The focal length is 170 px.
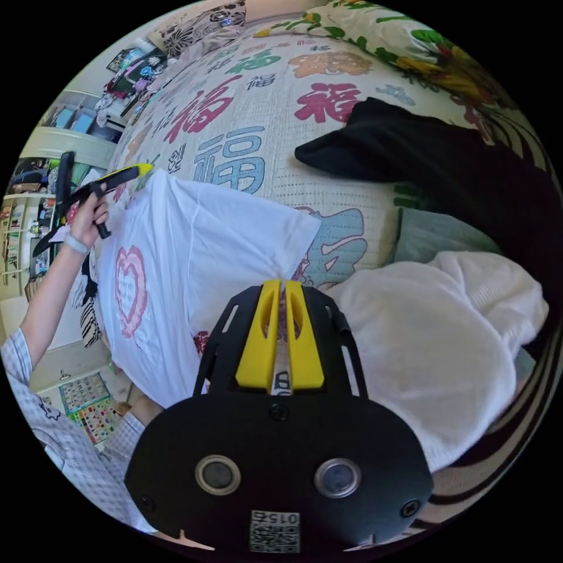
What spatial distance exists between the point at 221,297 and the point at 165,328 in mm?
155

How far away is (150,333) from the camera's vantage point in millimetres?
265

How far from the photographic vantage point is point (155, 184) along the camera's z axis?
214 millimetres

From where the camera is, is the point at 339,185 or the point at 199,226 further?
the point at 199,226

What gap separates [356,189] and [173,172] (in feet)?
0.960

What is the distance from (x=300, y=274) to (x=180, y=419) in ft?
0.503

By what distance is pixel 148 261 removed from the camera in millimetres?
242

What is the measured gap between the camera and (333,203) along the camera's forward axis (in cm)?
15.4

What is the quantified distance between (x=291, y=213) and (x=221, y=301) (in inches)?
5.29

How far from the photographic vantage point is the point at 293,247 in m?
0.169

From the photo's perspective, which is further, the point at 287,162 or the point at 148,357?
the point at 148,357

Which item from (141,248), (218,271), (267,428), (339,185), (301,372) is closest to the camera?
(267,428)

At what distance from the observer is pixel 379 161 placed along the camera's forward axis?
0.121m

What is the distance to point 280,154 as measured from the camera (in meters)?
0.160

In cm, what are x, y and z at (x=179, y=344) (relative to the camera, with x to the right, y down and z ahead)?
(-17.8, 9.9, 23.8)

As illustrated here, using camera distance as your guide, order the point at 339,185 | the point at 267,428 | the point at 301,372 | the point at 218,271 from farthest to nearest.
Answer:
the point at 218,271, the point at 339,185, the point at 301,372, the point at 267,428

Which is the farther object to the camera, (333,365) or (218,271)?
(218,271)

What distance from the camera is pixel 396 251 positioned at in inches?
5.30

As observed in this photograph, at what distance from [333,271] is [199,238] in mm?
173

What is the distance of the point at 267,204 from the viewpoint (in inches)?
6.70

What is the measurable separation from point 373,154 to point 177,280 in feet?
0.977

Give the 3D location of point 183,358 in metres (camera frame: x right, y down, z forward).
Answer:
(-0.173, 0.124, 0.239)

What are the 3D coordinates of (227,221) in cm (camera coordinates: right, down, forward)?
(-6.8, -7.8, 18.5)
